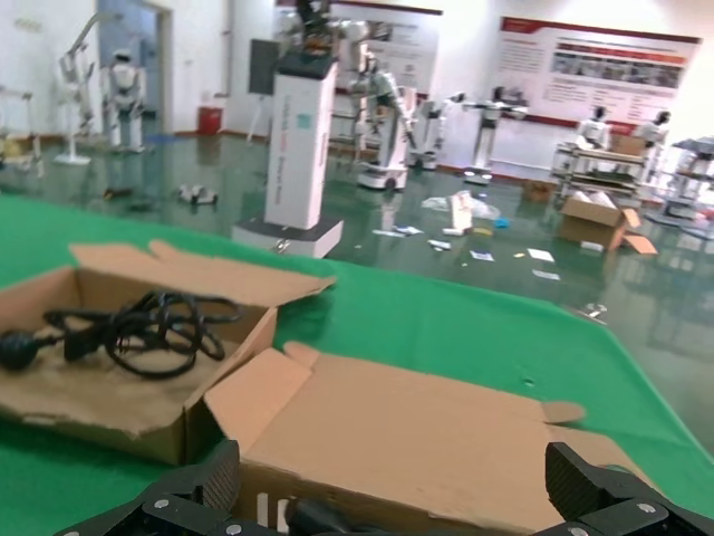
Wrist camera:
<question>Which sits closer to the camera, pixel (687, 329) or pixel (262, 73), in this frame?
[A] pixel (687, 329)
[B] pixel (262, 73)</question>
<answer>[A] pixel (687, 329)</answer>
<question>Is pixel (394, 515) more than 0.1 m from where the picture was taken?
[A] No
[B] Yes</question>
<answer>[B] Yes</answer>
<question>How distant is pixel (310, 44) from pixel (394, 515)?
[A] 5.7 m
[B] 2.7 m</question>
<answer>[B] 2.7 m</answer>
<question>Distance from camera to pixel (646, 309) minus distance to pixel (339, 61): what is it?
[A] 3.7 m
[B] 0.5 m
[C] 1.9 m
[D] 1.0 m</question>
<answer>[B] 0.5 m</answer>
